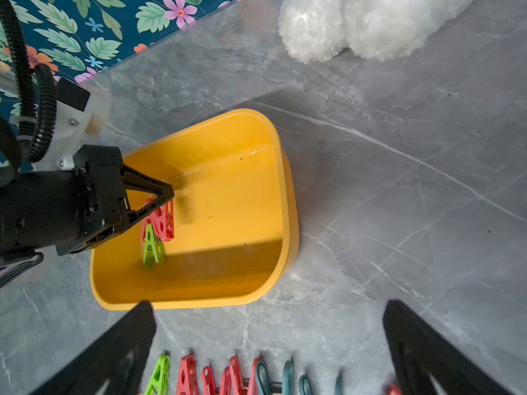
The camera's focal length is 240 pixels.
The lateral offset of the red clothespin near (165, 219) from the gripper fingertips is 12.6 centimeters to the left.
The green clothespin near (153, 248) sits 24.8 centimeters from the gripper's fingertips.
Ignoring sideways offset, the red clothespin near (165, 219) is ahead of the fingertips along the gripper's pointing direction by 18.5 centimeters.
